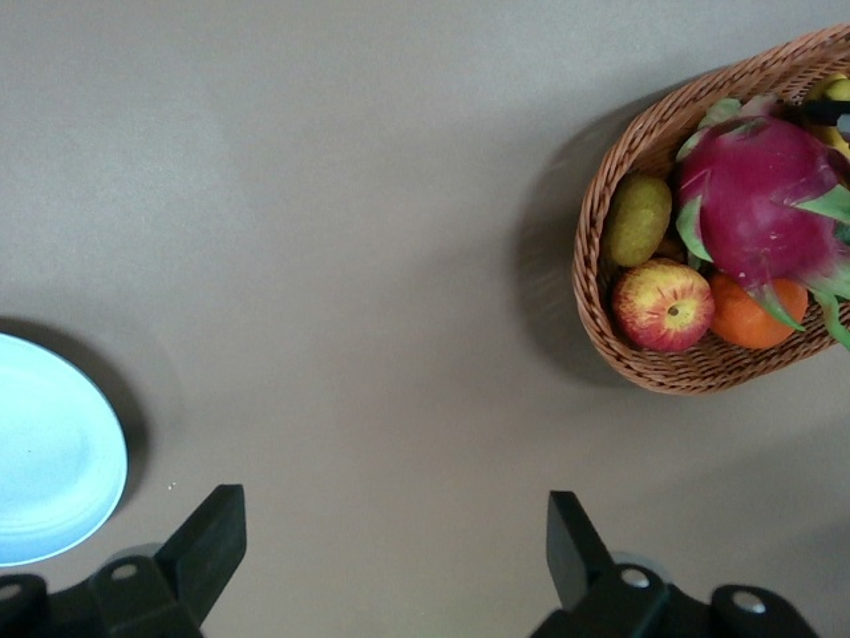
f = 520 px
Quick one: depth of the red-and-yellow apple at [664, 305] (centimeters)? 38
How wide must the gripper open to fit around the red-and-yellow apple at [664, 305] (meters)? 0.07
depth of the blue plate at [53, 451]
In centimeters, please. 41
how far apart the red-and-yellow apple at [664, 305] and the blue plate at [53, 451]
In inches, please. 19
